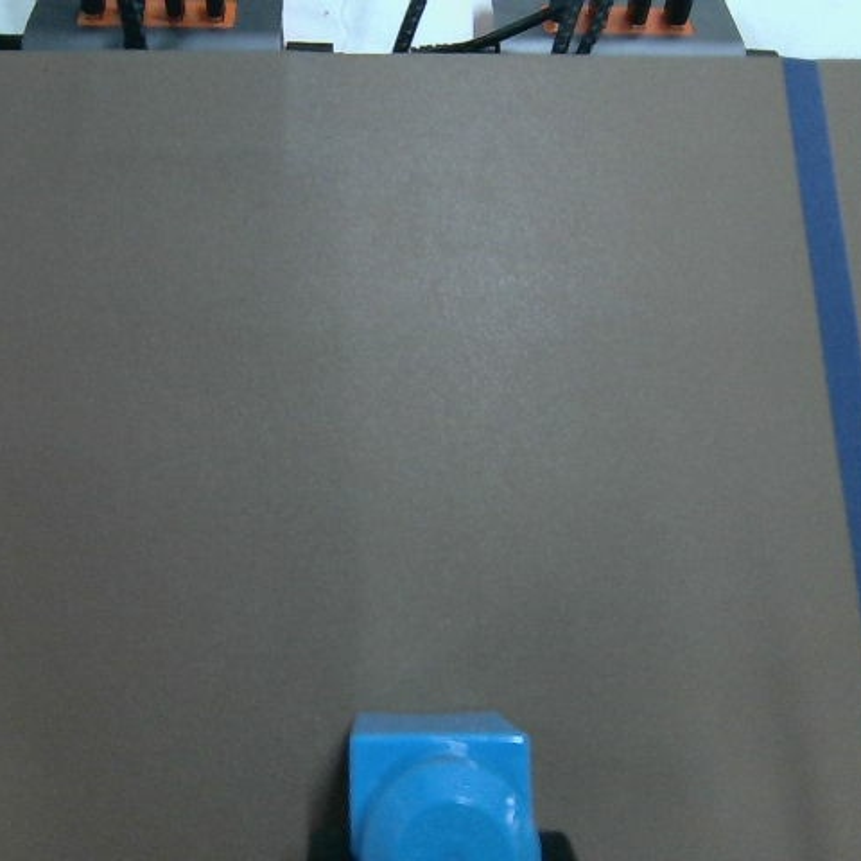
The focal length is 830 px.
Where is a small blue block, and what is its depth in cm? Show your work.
Pixel: (438, 781)
Edges: (350, 786), (530, 786)
Apparent size = 530 - 350 = 180 px
Physical size ~ 3.4 cm
Depth = focal length * physical size / apparent size = 830 * 3.4 / 180 = 15.7 cm
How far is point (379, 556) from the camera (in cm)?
19.1
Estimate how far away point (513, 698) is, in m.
0.184
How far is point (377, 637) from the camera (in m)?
0.186
